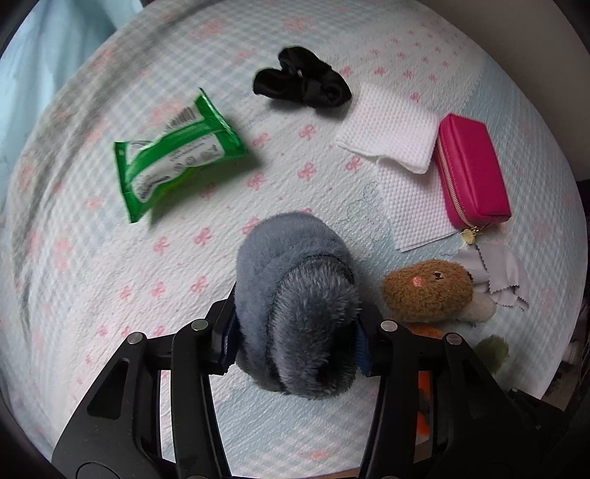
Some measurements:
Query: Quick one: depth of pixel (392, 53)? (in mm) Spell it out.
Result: Two hundred two millimetres.
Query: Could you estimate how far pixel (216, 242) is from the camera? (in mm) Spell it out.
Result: One hundred sixty-three millimetres.
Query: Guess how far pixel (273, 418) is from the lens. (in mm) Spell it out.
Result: One hundred thirty-eight millimetres.
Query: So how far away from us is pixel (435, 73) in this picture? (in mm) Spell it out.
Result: Two hundred millimetres.
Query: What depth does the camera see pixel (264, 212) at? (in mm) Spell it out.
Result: One hundred sixty-eight millimetres.
